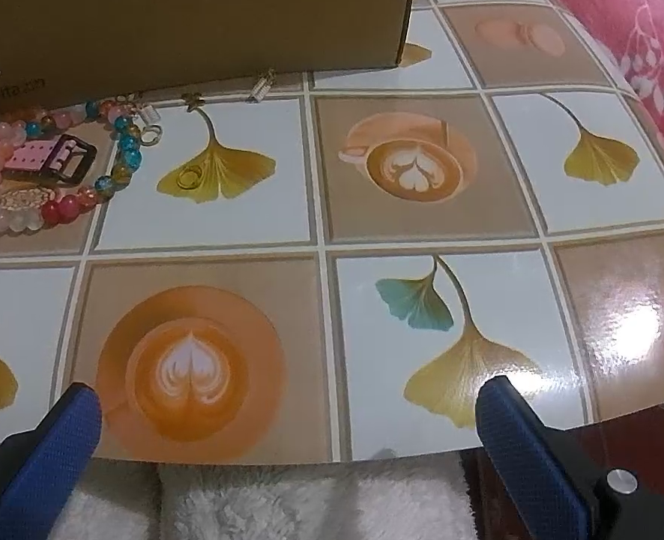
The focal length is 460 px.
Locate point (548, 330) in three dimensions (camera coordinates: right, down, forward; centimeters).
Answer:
(7.9, 2.2, 15.4)

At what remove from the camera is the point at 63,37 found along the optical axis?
0.582 ft

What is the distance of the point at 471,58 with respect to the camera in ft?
0.766

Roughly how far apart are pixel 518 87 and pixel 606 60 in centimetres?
9.1

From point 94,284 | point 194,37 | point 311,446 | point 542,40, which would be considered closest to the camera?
point 311,446

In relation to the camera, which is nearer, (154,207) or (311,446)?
(311,446)

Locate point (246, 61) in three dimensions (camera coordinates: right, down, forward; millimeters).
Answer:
(-43, -109, 221)

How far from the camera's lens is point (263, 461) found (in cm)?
12.8

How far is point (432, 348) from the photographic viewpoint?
0.493 feet

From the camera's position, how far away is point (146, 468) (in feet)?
0.468

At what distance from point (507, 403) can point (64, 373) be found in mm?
136

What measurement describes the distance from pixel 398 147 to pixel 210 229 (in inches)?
3.54

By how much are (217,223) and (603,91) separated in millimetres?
223

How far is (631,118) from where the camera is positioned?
20.8 cm

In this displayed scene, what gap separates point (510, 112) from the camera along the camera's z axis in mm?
211

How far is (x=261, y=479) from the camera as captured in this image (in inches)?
5.35

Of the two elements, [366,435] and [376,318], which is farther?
[376,318]

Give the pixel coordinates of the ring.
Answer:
(189, 177)
